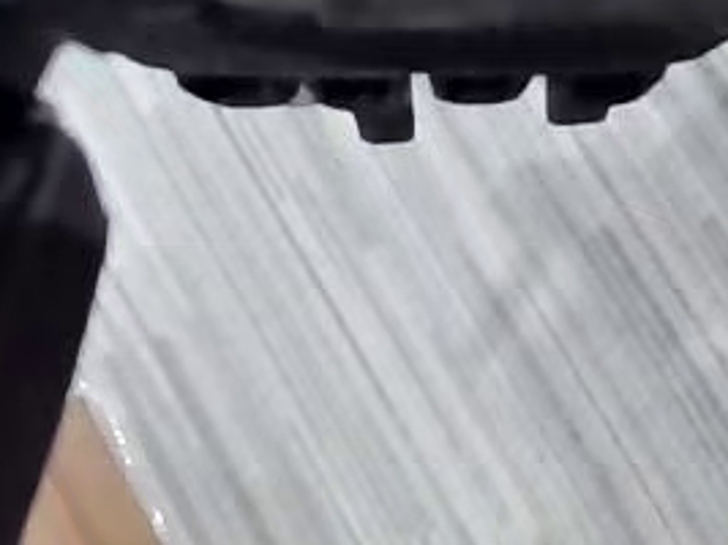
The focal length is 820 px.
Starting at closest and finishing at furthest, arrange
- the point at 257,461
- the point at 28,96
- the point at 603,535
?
the point at 28,96
the point at 603,535
the point at 257,461

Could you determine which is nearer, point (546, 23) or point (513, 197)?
point (546, 23)

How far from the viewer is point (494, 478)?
0.916 metres

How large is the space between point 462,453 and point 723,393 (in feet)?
0.972

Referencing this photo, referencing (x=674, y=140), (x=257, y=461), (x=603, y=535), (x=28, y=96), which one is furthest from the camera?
(x=257, y=461)

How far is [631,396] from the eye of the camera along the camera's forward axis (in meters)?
0.803

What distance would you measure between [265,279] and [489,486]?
36.8 cm

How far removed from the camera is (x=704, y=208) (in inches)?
28.30

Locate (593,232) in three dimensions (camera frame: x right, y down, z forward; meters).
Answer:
(0.219, -0.036, 0.779)

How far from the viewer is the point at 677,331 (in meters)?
0.760

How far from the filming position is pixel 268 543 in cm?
116.0

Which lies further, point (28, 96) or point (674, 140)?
point (674, 140)

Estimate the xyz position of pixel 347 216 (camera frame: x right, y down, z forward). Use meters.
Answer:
(-0.016, -0.063, 0.936)

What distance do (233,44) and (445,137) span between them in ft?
2.551

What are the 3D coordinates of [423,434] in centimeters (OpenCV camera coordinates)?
(7.2, 19.1, 95.5)

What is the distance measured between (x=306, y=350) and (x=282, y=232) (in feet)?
0.500

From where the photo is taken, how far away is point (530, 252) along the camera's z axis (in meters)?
0.820

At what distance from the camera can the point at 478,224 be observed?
845mm

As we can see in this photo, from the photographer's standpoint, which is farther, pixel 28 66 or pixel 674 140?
pixel 674 140

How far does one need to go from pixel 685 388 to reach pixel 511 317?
0.586ft

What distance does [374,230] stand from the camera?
36.17 inches

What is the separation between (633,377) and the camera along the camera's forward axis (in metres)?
0.796

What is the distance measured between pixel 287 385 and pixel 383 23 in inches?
39.69
